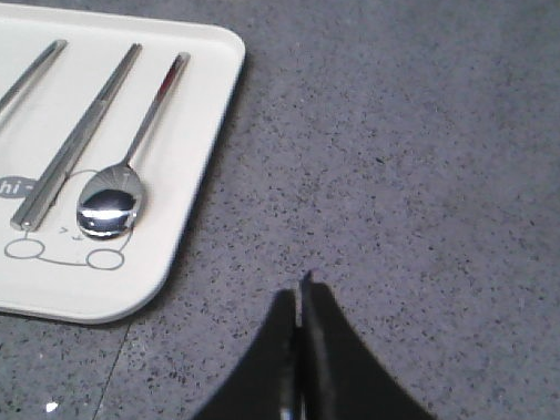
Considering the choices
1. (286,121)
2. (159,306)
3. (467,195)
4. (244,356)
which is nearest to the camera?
(244,356)

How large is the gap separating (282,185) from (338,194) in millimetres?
36

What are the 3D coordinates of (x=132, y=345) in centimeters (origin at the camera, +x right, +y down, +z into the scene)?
(-7.3, 6.7, 27.8)

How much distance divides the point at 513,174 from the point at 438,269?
9.9 centimetres

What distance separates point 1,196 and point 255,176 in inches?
6.10

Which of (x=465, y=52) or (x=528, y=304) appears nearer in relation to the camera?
(x=528, y=304)

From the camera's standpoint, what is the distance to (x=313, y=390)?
86mm

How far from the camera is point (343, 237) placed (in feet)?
1.055

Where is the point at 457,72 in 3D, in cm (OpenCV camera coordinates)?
(14.1, -10.9, 42.8)

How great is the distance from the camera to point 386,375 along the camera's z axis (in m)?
0.081

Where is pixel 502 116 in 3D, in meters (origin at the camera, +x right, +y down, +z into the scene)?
(0.163, -0.068, 0.394)

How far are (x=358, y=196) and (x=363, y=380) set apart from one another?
0.268 m

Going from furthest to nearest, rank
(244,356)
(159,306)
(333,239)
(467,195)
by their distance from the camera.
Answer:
(467,195) > (333,239) > (159,306) > (244,356)

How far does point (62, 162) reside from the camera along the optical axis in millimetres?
354

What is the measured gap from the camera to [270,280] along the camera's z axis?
0.992 ft

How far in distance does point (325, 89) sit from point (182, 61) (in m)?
0.115

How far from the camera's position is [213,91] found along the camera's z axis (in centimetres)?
40.7

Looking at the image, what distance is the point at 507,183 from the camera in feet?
1.152

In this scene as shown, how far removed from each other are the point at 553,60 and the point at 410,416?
449 mm

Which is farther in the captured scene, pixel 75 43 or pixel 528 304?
pixel 75 43

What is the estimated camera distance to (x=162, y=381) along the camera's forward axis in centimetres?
26.7

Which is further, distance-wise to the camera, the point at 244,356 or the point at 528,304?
the point at 528,304

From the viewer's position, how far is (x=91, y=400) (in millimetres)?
261
